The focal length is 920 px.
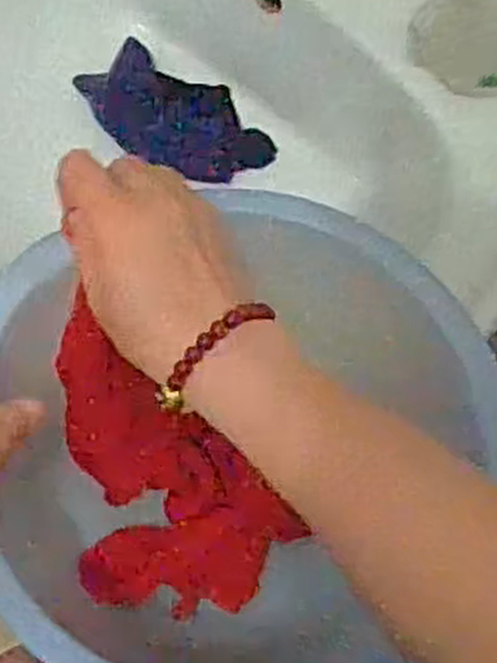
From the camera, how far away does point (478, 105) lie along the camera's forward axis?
24.23 inches

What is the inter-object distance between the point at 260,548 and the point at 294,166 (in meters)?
0.34

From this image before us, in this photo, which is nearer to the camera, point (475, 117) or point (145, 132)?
point (475, 117)

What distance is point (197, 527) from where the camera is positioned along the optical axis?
0.54 m

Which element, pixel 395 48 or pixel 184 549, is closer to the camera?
pixel 184 549

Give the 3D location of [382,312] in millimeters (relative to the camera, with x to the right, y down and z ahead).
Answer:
(69, -9, 490)

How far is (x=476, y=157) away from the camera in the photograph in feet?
2.05

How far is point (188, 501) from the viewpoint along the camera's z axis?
0.54 metres

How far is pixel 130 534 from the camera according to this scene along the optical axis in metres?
0.54

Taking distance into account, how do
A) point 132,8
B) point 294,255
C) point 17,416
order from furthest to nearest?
point 132,8 > point 294,255 > point 17,416

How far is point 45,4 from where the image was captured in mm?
721

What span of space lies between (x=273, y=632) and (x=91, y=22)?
48.8cm

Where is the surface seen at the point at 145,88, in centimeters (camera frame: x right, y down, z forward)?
(-8.5, -19.7, 76.3)

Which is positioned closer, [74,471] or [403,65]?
[74,471]

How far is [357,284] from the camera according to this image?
0.50 metres

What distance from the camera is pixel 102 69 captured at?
2.479ft

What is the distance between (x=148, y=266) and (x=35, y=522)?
19.5 centimetres

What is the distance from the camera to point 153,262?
0.42 metres

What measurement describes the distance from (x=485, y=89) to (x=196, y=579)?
357 mm

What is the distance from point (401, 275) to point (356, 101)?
0.778 feet

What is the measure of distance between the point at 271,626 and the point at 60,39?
0.48m

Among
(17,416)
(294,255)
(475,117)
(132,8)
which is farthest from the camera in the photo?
(132,8)

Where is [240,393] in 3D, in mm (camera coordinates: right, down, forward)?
(-4, 27, 396)
